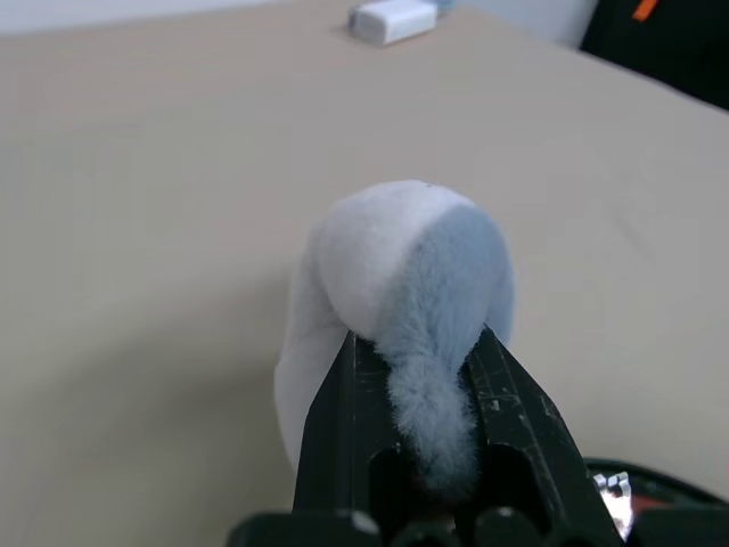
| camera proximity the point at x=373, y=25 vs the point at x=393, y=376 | The point at x=393, y=376 |
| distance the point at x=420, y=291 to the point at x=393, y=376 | 1.3 cm |
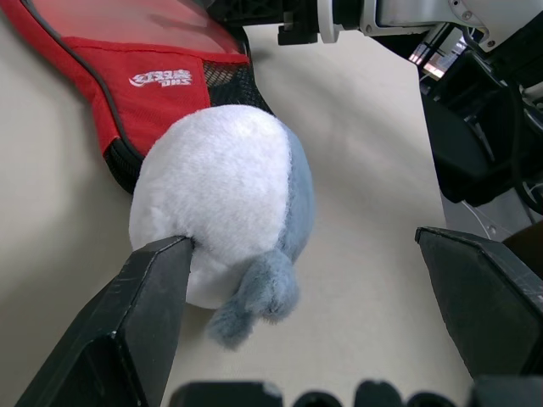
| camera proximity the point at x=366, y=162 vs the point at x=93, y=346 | The point at x=93, y=346 |
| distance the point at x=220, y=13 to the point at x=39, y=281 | 23.5 cm |
